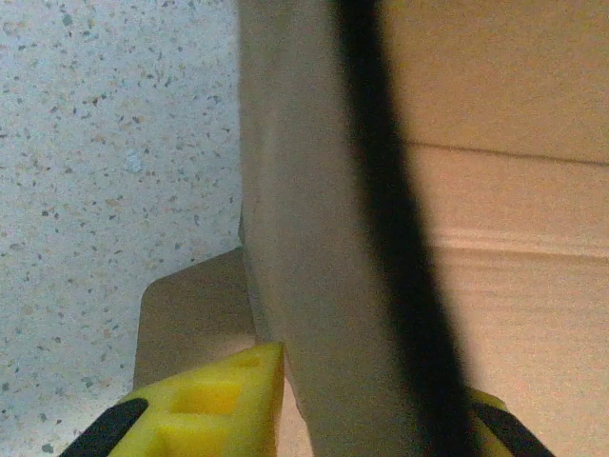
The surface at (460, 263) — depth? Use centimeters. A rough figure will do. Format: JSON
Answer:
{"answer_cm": 17}
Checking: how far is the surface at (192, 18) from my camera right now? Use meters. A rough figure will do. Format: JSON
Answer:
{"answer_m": 0.17}
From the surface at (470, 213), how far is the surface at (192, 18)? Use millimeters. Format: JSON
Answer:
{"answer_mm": 160}
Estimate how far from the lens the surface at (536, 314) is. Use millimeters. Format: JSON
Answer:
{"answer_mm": 177}
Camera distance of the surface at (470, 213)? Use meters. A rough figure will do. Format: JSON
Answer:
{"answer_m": 0.18}
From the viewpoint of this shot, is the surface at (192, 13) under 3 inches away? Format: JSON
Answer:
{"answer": false}
